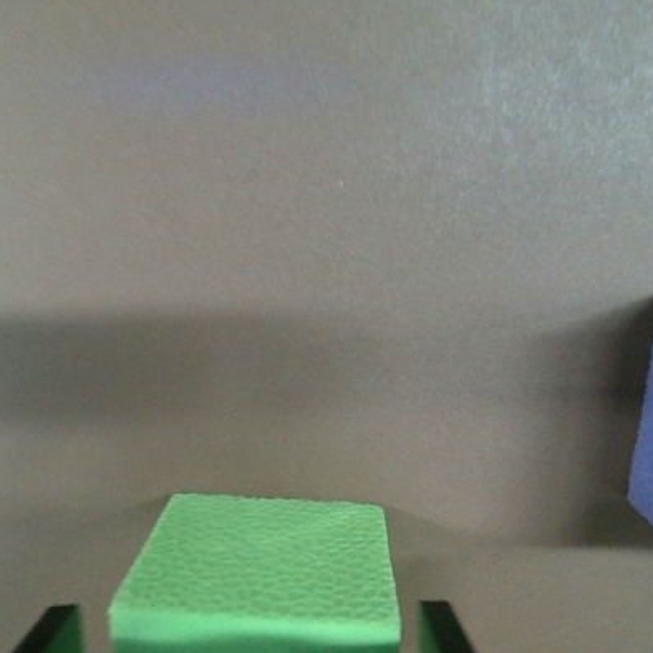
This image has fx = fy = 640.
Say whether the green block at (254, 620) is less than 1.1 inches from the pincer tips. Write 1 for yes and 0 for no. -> 0
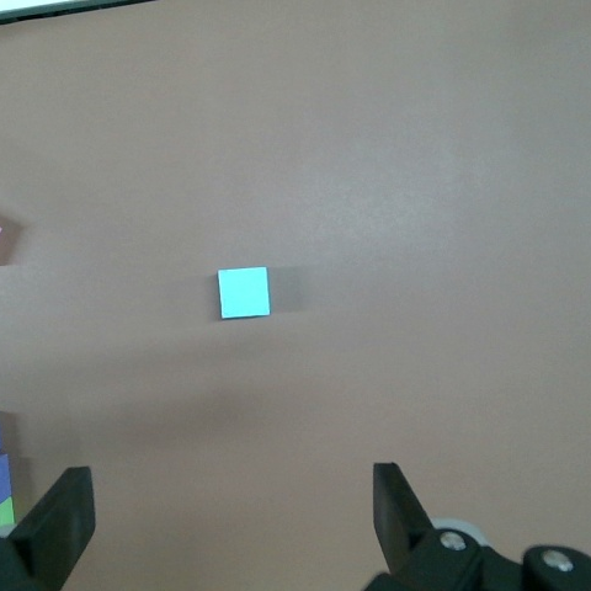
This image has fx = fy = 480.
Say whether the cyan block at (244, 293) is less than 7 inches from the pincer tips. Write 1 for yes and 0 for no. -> 0
